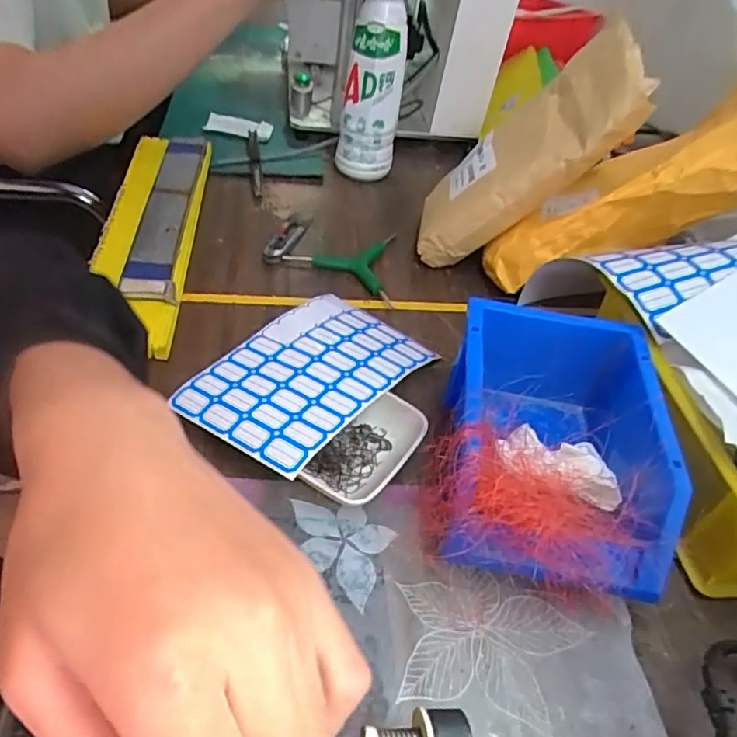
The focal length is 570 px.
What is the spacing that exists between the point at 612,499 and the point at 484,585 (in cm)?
9.7

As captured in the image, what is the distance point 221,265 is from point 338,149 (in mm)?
240

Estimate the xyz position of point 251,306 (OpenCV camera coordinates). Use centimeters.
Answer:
(-10.6, -5.5, 50.9)

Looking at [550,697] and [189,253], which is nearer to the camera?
[550,697]

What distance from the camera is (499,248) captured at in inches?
21.75

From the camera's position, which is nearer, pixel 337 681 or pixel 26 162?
pixel 337 681

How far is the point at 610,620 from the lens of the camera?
34.5 cm

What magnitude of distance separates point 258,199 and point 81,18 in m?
0.351

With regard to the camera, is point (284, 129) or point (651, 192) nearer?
point (651, 192)

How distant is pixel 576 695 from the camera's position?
31.2cm

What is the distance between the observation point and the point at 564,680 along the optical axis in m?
0.317

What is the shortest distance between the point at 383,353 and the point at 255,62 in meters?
0.713

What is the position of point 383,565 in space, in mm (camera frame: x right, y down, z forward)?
(8, 120, 342)

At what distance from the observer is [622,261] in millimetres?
455

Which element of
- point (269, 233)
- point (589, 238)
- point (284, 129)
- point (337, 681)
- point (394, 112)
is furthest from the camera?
point (284, 129)

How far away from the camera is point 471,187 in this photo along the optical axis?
549 millimetres

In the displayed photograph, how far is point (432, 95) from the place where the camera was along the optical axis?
796 millimetres

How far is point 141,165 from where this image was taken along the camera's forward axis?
0.632 metres

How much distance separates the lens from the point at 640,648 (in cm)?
33.5

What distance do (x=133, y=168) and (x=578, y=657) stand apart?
615mm

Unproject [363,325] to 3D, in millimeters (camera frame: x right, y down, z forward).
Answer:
(-7, -36, 493)

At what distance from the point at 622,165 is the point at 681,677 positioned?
51.0 centimetres

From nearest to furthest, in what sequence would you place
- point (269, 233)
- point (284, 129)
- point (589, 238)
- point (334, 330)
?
point (334, 330)
point (589, 238)
point (269, 233)
point (284, 129)
